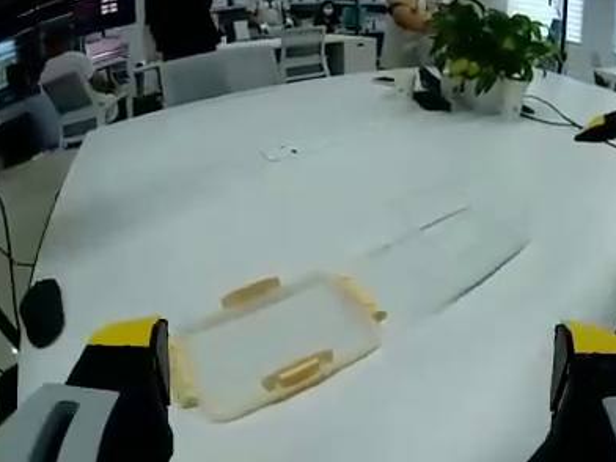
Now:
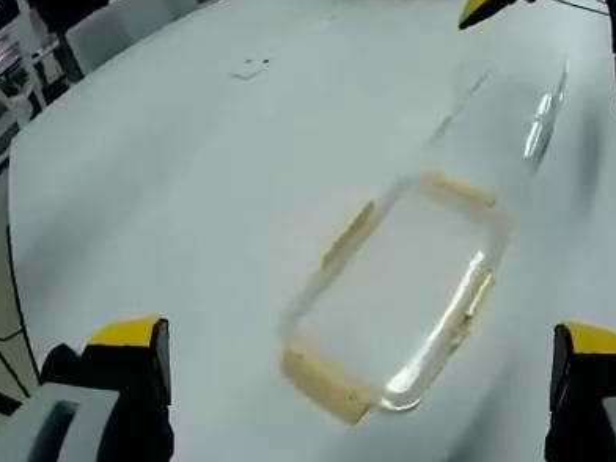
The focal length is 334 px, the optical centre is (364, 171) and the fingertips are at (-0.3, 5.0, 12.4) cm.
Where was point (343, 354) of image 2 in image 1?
[203, 368]
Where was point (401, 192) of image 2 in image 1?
[314, 284]
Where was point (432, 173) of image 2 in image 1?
[343, 278]
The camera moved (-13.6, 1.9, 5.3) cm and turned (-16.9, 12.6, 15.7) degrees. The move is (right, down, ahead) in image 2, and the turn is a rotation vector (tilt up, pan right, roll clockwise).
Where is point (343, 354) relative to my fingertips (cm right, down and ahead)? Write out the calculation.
Same point in image 1: (203, 368)
Lens distortion: too large to triangulate
Estimated depth ≈ 19.4 cm
Right of the camera ≈ -1.4 cm
Down from the camera ≈ 12.0 cm
From the fingertips = (right, down, depth) - fingertips = (-1.4, 12.0, 19.4) - (-0.3, 5.0, 12.4) = (-1.1, 7.0, 7.0) cm
Is that point where the fingertips would close? no
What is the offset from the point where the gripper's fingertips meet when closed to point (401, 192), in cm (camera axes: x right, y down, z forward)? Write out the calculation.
Same point in image 1: (314, 284)
Lens distortion: small
Without the rotation = (314, 284) rotated by (16.9, -12.6, -15.7) degrees = (261, 204)
Shift in x = 261 - 401 = -140 px
Pixels from centre = 261 - 364 = -103 px
Depth = (focal length * move right - pixels from centre * move ahead) / shift = (334 * (-13.6) - (-103) * 5.3) / (-140) = (-4542.4 - (-545.9)) / (-140) = -3996.5 / (-140) = 28.5 cm
Right of the camera = (x - centre x) * depth / focal length = (401 - 364) * 28.5 / 334 = 3.2 cm
Down from the camera = (y - centre y) * depth / focal length = (192 - 171) * 28.5 / 334 = 1.8 cm
From the fingertips = (right, down, depth) - fingertips = (3.2, 1.8, 28.5) - (-0.3, 5.0, 12.4) = (3.5, -3.2, 16.1) cm
Is that point where the fingertips would close? no
